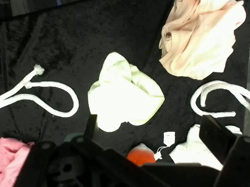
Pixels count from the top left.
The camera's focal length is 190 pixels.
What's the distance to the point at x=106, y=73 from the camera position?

About 453 millimeters.

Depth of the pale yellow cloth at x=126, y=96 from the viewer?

About 465 millimeters.

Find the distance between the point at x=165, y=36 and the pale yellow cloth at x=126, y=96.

About 163 millimeters.

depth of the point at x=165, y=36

About 421 millimeters.

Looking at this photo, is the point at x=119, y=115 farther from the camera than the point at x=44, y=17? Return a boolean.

True

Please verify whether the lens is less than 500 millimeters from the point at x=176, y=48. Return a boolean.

True

